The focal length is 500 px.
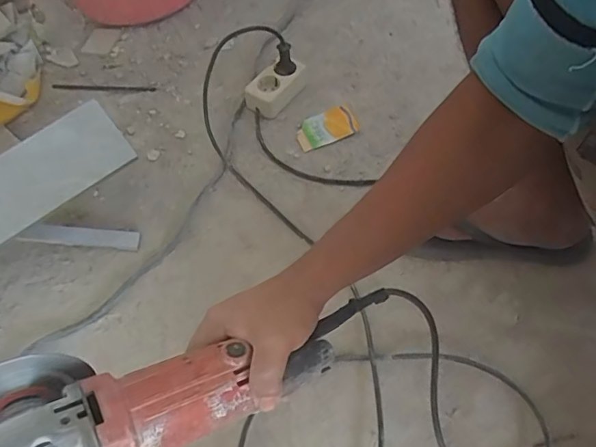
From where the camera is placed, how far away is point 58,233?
0.70 meters

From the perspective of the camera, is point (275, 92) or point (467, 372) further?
point (275, 92)

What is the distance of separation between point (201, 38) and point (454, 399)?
0.73 meters

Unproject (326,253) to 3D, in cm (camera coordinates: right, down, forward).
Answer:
(2.3, 2.5, 40.7)

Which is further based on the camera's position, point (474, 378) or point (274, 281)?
point (474, 378)

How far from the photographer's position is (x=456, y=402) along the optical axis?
0.57 metres

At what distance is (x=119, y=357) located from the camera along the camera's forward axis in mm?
633

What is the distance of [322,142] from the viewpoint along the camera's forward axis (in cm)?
77.5

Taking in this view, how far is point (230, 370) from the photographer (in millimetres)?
377

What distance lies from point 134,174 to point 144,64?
0.26 meters

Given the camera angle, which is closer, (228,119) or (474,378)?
(474,378)

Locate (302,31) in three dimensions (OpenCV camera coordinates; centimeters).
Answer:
(0.8, -34.7, 90.5)

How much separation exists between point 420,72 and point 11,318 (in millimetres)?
708

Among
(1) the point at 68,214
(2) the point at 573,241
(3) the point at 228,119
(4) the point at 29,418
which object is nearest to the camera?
(4) the point at 29,418

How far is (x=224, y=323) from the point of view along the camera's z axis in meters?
0.40

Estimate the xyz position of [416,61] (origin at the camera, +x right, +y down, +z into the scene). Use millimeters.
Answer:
(197, -270, 836)

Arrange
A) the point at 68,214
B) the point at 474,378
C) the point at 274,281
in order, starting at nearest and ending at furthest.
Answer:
the point at 274,281
the point at 474,378
the point at 68,214

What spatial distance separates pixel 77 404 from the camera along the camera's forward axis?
0.34 metres

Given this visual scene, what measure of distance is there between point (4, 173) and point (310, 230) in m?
0.41

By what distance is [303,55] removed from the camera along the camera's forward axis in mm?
867

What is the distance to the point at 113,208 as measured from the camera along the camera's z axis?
0.75 metres

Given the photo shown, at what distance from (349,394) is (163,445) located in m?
0.28

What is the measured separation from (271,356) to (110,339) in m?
0.35
